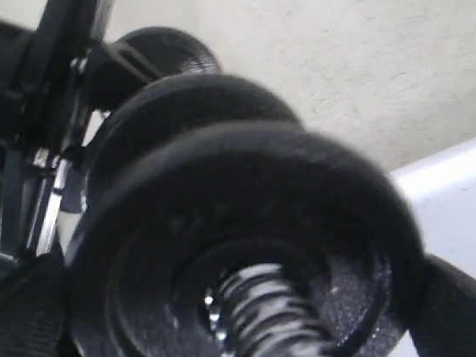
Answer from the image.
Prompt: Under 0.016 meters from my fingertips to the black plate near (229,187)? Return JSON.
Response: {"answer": false}

